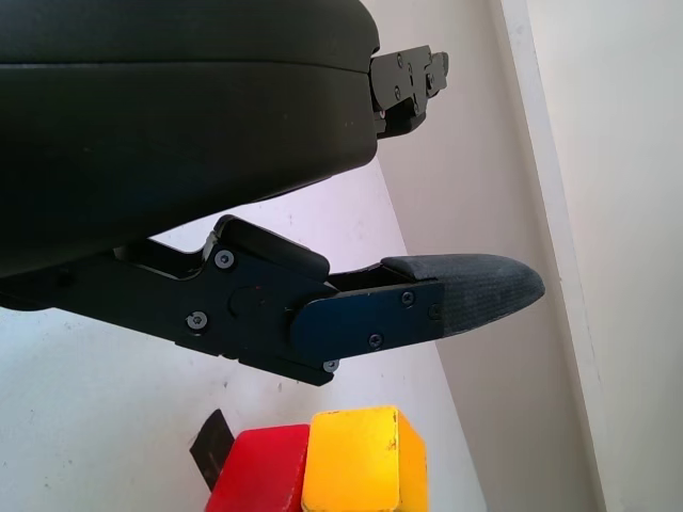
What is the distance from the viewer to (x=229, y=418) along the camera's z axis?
21.3 cm

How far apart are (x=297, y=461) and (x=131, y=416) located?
2.92 inches

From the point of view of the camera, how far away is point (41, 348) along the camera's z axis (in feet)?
0.480

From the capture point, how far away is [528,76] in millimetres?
355

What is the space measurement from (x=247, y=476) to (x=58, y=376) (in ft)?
0.309

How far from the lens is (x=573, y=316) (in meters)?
0.410

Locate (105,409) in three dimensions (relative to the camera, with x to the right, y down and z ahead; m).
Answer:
(-0.091, 0.061, 0.161)

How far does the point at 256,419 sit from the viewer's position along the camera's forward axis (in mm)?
229

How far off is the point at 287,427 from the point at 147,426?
0.211ft

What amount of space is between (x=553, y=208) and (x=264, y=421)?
12.43 inches

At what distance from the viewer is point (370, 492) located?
0.171 metres

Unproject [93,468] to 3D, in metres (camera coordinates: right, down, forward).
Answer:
(-0.091, 0.080, 0.153)

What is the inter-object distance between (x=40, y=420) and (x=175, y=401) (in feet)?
0.181

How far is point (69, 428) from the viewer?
0.490ft

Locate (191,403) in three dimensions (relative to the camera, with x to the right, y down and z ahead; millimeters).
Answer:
(-70, 71, 195)

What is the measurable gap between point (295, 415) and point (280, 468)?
0.227 ft

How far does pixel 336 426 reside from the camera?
19.4 cm

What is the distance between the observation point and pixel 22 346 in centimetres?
14.2
